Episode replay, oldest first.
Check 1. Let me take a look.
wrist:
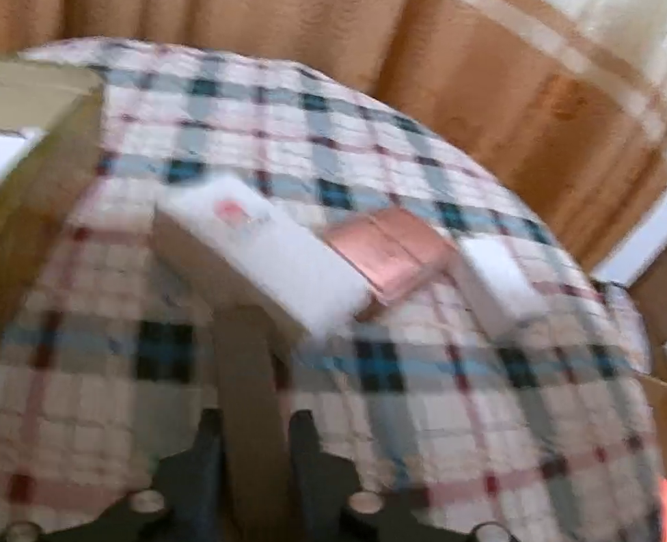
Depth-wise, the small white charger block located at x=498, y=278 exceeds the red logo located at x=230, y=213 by 2 in.
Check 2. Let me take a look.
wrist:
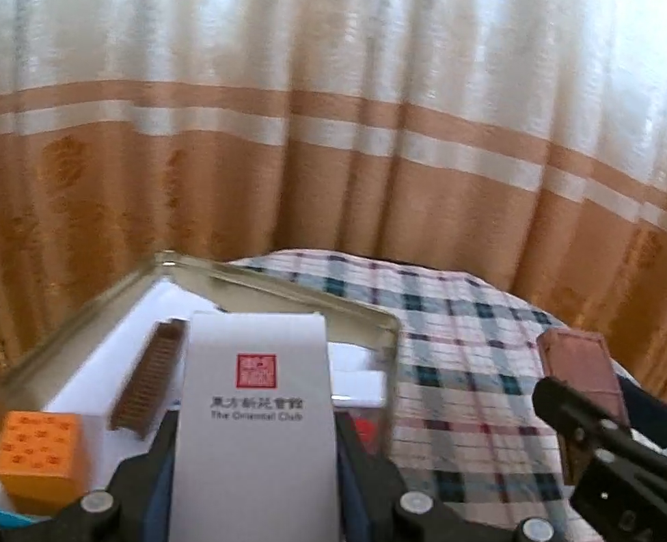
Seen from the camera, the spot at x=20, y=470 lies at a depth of 5 in.
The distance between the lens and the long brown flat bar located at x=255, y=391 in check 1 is 4 in.
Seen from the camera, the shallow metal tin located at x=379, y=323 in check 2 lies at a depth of 12 in.
